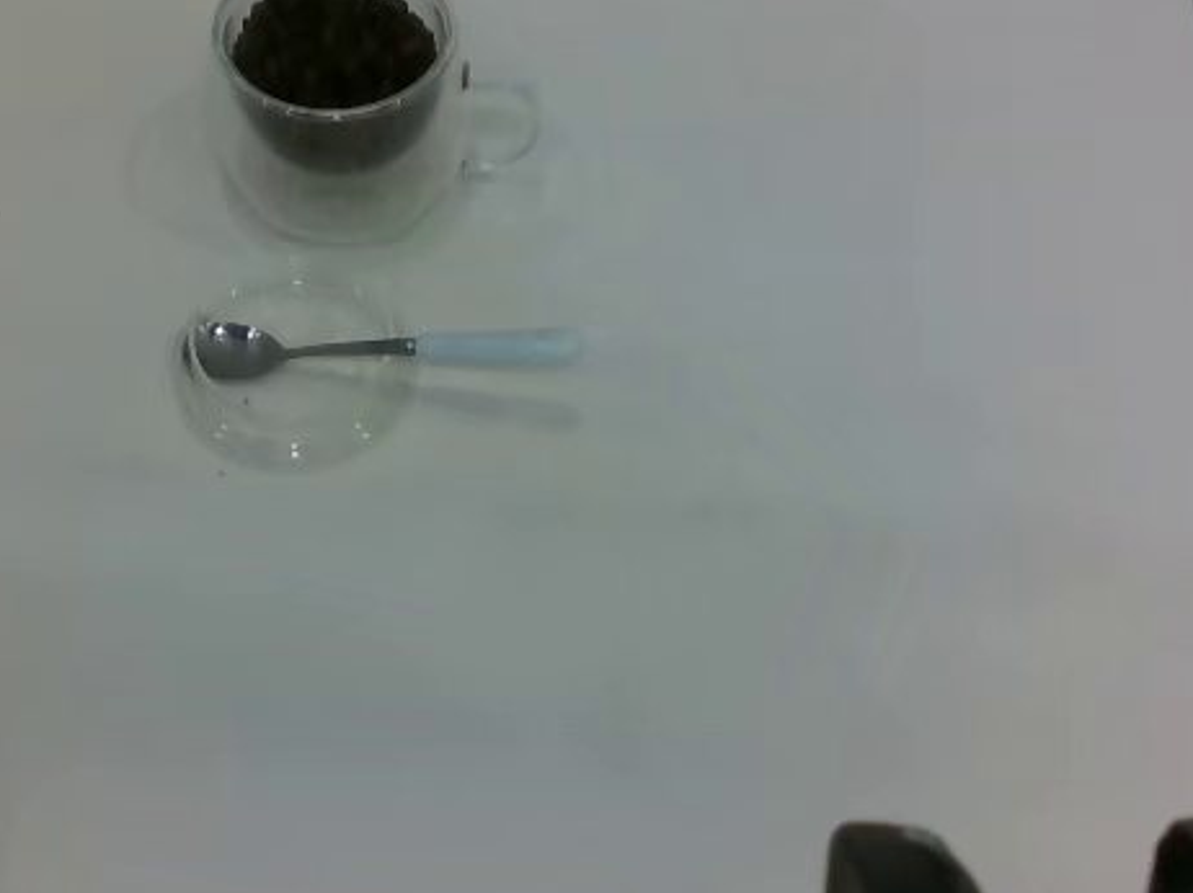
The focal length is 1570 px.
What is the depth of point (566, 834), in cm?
48.4
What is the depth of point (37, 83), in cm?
64.3
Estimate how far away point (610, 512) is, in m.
0.543
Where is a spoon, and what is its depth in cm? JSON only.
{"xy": [231, 349], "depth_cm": 57.6}
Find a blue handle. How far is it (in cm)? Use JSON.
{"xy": [551, 347], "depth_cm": 57.9}
